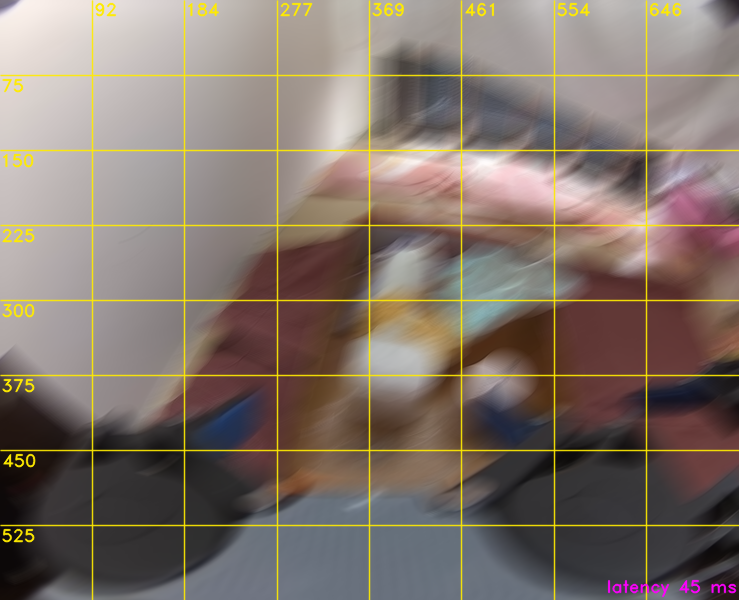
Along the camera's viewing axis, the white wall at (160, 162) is 26.4 cm out.
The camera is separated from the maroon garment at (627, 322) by 39.6 cm.
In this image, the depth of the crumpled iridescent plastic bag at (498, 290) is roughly 32.8 cm.
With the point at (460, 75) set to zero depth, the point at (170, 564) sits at -64.3 cm.
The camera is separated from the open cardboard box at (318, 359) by 30.0 cm.
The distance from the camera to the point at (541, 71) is 48.5 cm.
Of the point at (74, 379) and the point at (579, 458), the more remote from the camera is the point at (74, 379).
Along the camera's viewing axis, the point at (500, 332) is 38.8 cm out.
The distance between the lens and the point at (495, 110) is 71.4 cm.
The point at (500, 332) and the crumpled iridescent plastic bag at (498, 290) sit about 8.1 cm from each other.
